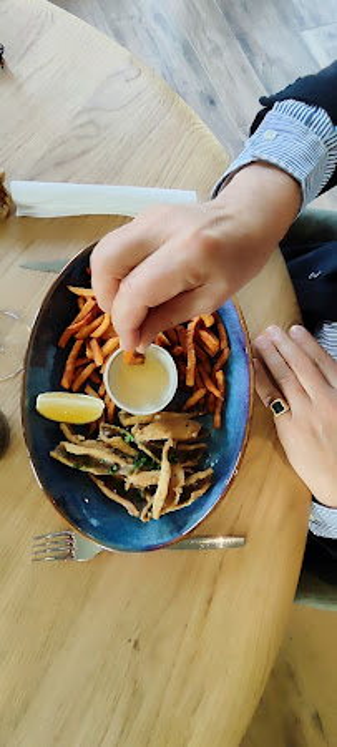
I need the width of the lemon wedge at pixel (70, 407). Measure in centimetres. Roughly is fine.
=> Approx. 3 cm.
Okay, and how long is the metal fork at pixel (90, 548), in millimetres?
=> Approx. 185 mm.
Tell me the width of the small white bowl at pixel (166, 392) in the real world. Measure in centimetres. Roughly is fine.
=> Approx. 7 cm.
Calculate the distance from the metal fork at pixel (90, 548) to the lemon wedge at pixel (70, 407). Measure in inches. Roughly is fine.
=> Approx. 5 in.
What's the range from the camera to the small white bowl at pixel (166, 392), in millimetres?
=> Approx. 778 mm.
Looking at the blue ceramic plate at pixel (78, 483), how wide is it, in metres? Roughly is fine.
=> Approx. 0.23 m.
